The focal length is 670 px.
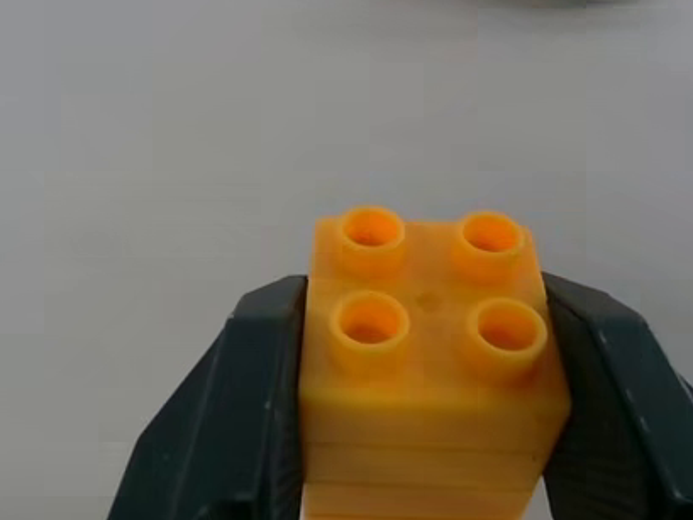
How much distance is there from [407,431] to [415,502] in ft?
0.057

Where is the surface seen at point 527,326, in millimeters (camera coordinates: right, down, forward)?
(22, 8, 80)

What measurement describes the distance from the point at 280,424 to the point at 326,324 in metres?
0.018

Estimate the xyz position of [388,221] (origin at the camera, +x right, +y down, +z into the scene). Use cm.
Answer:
(0.6, -0.5, 9.4)

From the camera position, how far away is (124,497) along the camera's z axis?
62 millimetres

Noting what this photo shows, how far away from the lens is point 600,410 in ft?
0.227

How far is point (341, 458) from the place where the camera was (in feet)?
0.275

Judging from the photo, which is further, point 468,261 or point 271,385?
point 468,261

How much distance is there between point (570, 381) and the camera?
7.8 centimetres

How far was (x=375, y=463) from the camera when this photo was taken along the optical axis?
0.277ft

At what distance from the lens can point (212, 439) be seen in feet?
0.209

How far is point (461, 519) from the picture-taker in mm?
93

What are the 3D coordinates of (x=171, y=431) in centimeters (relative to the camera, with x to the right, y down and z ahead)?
(-1.7, 1.7, 6.6)

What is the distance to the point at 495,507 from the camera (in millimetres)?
91

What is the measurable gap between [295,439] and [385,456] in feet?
0.041

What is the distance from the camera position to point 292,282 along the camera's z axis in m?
0.091
